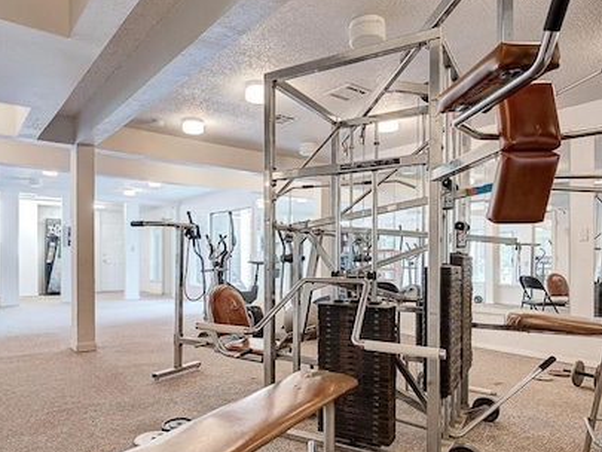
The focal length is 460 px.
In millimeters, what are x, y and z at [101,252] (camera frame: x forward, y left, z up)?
(13147, 5949, -787)

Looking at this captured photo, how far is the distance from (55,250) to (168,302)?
4302 mm

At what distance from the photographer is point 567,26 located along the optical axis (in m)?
3.30

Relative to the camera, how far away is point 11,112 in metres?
4.55

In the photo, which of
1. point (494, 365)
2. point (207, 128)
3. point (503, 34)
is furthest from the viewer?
point (207, 128)

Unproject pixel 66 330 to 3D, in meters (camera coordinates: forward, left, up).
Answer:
(6.09, 3.31, -1.48)

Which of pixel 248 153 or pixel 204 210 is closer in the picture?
pixel 248 153

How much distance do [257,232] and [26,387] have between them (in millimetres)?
6689

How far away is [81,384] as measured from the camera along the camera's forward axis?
11.3 feet

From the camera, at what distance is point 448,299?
2.17 metres

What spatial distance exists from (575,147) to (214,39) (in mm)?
3893

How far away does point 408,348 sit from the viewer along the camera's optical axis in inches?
76.8

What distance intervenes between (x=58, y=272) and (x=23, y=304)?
2598mm

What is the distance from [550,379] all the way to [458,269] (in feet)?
7.42

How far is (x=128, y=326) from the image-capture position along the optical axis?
657cm

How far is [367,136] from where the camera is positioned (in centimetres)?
623

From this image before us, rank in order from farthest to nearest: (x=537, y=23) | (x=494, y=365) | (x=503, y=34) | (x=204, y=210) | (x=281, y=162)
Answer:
1. (x=204, y=210)
2. (x=281, y=162)
3. (x=494, y=365)
4. (x=537, y=23)
5. (x=503, y=34)

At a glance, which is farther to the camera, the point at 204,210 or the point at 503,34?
the point at 204,210

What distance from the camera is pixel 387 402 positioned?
2198mm

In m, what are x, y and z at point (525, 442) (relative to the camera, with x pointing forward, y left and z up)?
(2.51, -1.23, -1.19)

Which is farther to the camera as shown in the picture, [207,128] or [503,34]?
[207,128]

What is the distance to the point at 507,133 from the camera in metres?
1.69

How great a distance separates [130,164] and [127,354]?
3914 millimetres
